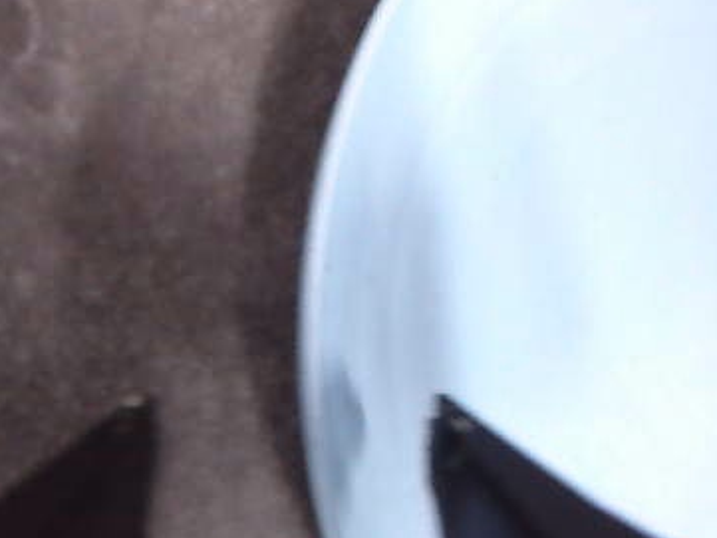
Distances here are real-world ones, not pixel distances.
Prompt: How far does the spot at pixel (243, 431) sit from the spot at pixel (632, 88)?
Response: Approximately 9.6 cm.

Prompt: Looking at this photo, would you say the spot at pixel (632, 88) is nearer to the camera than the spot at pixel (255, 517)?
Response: No.

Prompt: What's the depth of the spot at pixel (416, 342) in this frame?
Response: Somewhere near 15.3 cm.

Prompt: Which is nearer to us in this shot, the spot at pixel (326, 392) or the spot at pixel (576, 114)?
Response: The spot at pixel (326, 392) is closer to the camera.

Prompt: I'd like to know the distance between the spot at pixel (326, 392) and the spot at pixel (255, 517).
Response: Approximately 2.3 cm.

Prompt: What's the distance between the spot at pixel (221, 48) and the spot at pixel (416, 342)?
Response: It's about 5.9 cm.

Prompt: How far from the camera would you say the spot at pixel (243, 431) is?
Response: About 14.5 cm from the camera.

